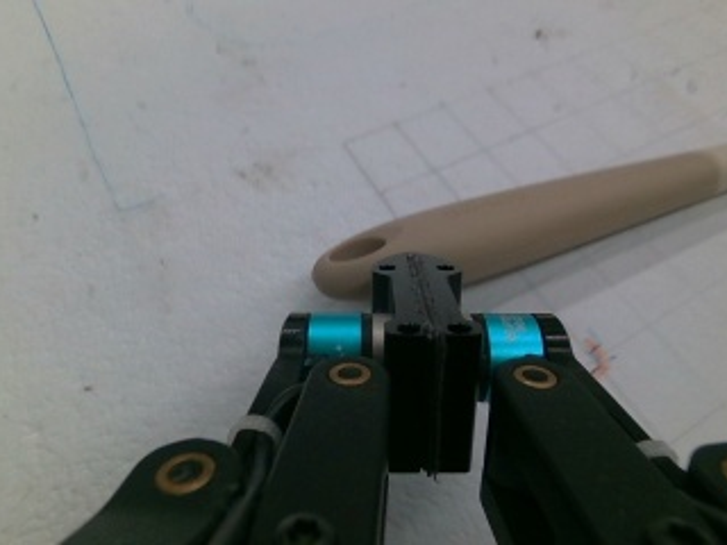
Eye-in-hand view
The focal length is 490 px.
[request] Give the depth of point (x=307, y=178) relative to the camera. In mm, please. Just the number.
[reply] 152
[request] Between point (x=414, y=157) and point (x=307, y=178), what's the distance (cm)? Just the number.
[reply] 3.5
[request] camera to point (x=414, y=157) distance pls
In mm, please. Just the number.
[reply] 158
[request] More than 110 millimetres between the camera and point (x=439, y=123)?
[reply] Yep.
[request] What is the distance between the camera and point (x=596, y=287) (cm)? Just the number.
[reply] 13.4
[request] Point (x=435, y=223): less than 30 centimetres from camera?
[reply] Yep.
